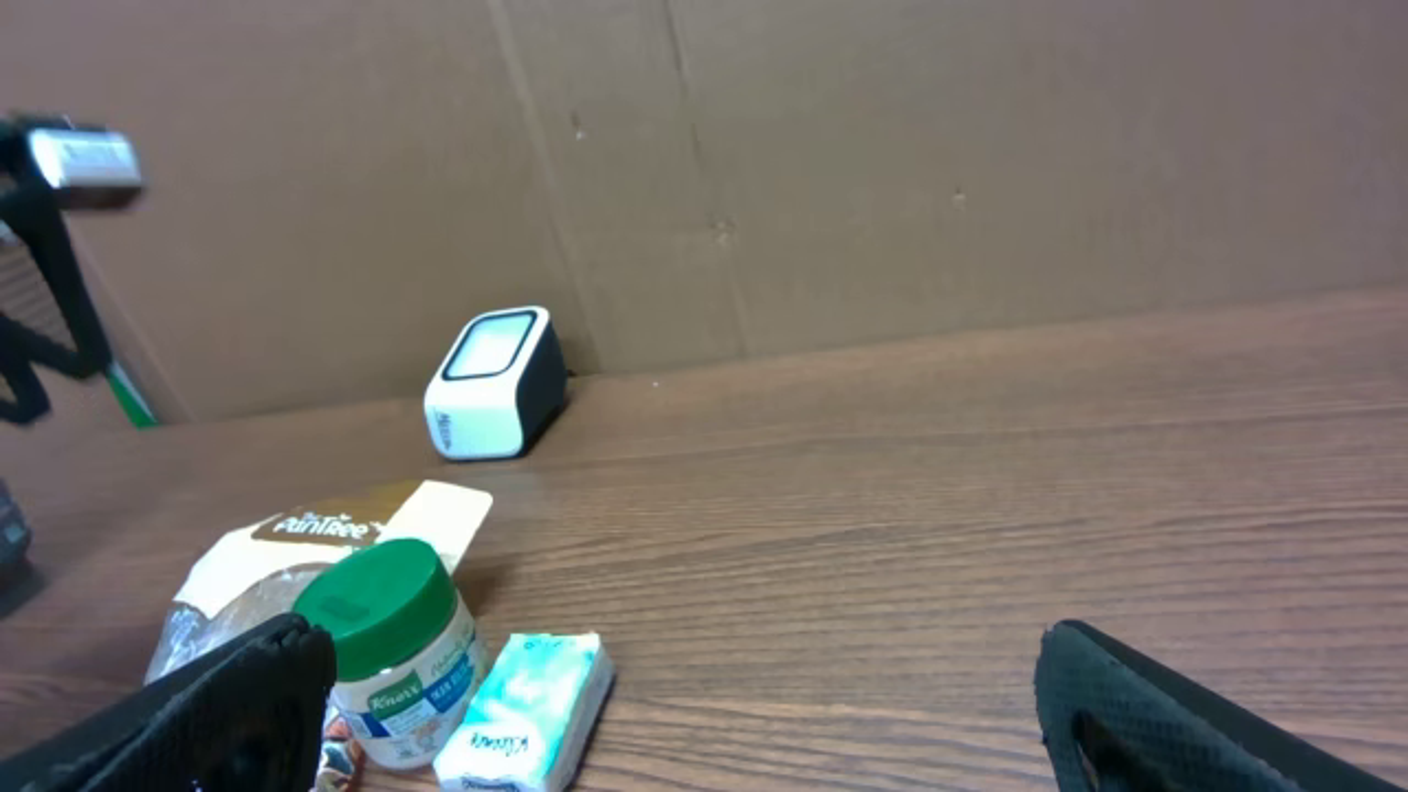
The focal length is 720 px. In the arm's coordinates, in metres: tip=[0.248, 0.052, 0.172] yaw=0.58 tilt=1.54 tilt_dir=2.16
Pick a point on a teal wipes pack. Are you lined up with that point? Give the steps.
Teal wipes pack: at (515, 744)
Where the gripper would land, going straight down: below the image
Gap right in the image ≈ -0.114 m
Gap up in the image ≈ 0.124 m
Image right, in the arm's axes = (cos(yaw), sin(yaw)) = (cos(0.58), sin(0.58)) = (0.836, 0.548)
Image up, in the arm's axes = (-sin(yaw), cos(yaw)) = (-0.548, 0.836)
Move = gap right * image right + gap up * image up = -0.114 * (0.836, 0.548) + 0.124 * (-0.548, 0.836) = (-0.163, 0.041) m
New position = tip + move = (0.248, 0.052) + (-0.163, 0.041) = (0.085, 0.093) m
Length of the move = sqrt((-0.163)^2 + 0.041^2) = 0.168 m
Lined up (within 0.02 m)? 0.168 >= 0.02, so no
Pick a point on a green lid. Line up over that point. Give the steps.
Green lid: at (383, 597)
Where the gripper would land, going straight down: below the image
Gap right in the image ≈ -0.164 m
Gap up in the image ≈ 0.162 m
Image right, in the arm's axes = (cos(yaw), sin(yaw)) = (cos(0.58), sin(0.58)) = (0.836, 0.548)
Image up, in the arm's axes = (-sin(yaw), cos(yaw)) = (-0.548, 0.836)
Move = gap right * image right + gap up * image up = -0.164 * (0.836, 0.548) + 0.162 * (-0.548, 0.836) = (-0.226, 0.046) m
New position = tip + move = (0.248, 0.052) + (-0.226, 0.046) = (0.022, 0.098) m
Length of the move = sqrt((-0.226)^2 + 0.046^2) = 0.231 m
Already lined up (within 0.02 m)? 0.231 >= 0.02, so no
